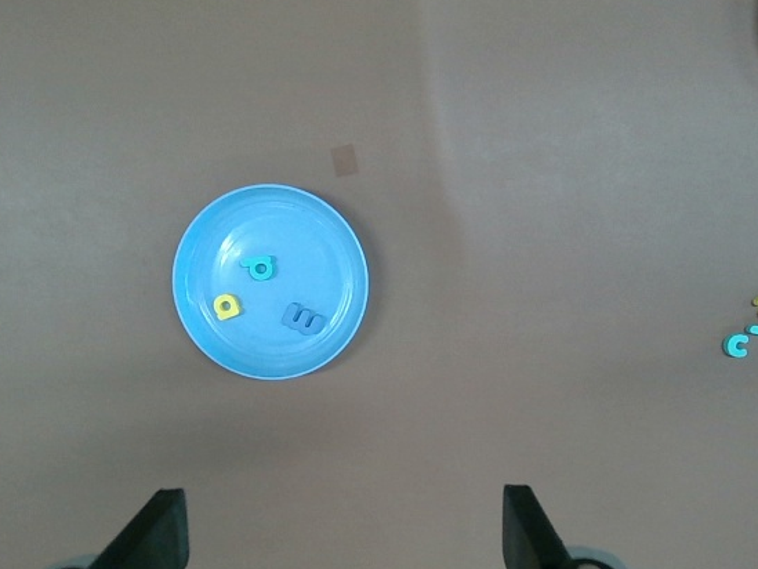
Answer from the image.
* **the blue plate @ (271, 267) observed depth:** 55.4 cm.
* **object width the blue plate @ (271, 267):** 19.7 cm.
